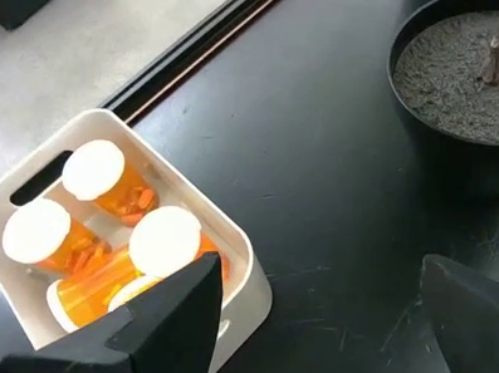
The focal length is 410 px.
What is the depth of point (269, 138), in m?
0.358
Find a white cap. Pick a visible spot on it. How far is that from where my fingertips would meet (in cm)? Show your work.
Where the fingertips would meet: at (325, 270), depth ≈ 11.0 cm
White cap: at (96, 163), depth ≈ 29.6 cm
Ahead = object depth − fingertip depth = 29.6 − 11.0 = 18.6 cm
Right of the fingertips ≈ -15.0 cm
Down from the fingertips ≈ -4.5 cm
Straight-line distance = √(ahead² + right² + down²) = √(18.6² + (-15.0)² + (-4.5)²) = 24.3 cm
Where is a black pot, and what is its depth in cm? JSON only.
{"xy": [473, 168], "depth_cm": 24.0}
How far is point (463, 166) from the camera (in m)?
0.243
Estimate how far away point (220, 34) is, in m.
0.428
